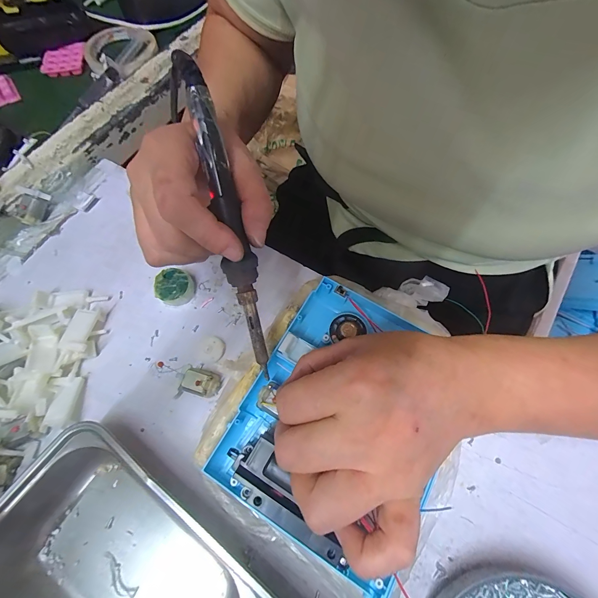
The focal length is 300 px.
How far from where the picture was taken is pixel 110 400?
0.821 ft

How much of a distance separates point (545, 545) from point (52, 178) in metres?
0.543

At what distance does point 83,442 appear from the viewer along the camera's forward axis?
204 mm

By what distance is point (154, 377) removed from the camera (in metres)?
0.256

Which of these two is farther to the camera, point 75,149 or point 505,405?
point 75,149

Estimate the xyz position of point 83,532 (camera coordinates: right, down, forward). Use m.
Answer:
(-0.153, 0.166, 0.213)

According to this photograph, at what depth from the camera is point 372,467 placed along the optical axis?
0.452ft

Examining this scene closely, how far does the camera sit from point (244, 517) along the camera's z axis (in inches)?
7.79

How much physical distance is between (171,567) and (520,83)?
0.356 meters

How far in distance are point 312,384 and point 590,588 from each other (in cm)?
25.2

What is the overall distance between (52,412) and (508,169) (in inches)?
14.03

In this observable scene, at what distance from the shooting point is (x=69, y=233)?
311 millimetres

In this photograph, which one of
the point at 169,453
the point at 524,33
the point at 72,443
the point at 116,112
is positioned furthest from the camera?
the point at 116,112

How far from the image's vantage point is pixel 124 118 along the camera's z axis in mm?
361

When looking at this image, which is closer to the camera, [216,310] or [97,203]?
[216,310]

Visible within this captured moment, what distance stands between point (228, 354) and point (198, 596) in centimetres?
16.2

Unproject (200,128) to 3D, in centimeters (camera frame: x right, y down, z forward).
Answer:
(-5.6, -9.8, 17.2)

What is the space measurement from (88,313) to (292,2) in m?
0.289

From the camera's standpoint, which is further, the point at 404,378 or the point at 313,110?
the point at 313,110

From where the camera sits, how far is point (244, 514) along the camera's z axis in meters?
0.199

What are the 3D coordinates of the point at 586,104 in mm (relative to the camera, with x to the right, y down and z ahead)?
(134, -90, 140)

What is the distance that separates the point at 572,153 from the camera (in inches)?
6.07

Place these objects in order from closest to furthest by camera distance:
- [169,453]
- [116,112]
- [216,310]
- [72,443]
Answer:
[72,443], [169,453], [216,310], [116,112]
